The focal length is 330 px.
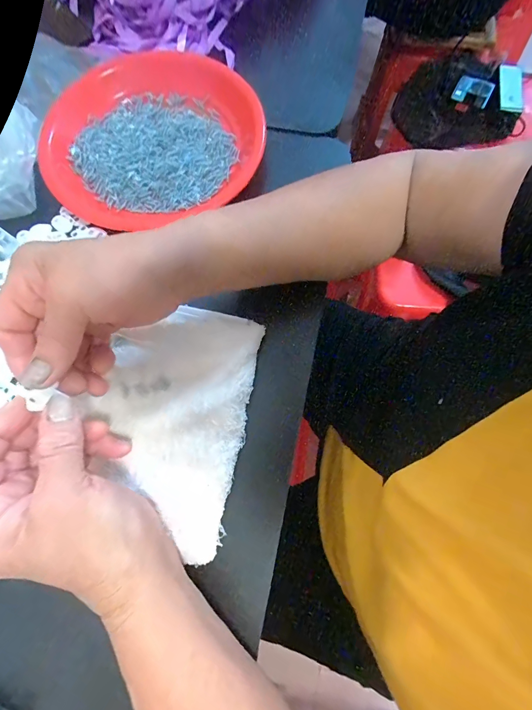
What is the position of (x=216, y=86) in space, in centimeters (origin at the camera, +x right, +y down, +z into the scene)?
(-5.4, -29.7, 37.1)

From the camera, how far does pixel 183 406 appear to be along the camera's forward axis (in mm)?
264

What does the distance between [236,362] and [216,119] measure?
287 mm

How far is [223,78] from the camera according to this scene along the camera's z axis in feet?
1.197

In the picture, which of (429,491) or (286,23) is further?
(286,23)

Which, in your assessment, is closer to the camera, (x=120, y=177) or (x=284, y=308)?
(x=284, y=308)

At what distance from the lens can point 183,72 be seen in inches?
14.83

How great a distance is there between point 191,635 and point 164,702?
29 millimetres

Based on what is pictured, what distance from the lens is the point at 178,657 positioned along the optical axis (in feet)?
0.594

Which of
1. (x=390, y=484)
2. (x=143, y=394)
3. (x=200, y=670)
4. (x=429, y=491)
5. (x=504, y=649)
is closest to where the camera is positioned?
(x=504, y=649)

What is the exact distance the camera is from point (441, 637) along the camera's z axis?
0.186 metres

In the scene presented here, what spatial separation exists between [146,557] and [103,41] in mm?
558

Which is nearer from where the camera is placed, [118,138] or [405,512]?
[405,512]

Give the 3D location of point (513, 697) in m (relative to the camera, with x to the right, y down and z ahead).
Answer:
(0.112, 0.155, 0.152)

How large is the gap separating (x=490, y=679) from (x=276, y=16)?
710mm

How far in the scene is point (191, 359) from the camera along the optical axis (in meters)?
0.285

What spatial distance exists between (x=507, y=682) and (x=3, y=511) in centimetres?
25.9

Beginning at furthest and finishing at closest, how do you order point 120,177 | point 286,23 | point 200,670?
point 286,23 → point 120,177 → point 200,670

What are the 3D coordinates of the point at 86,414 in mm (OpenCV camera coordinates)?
(-144, 47, 268)

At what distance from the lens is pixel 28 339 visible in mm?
212

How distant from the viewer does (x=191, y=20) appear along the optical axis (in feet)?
1.308

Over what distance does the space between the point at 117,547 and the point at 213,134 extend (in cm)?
38.8

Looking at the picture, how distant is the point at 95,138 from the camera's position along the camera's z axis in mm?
360
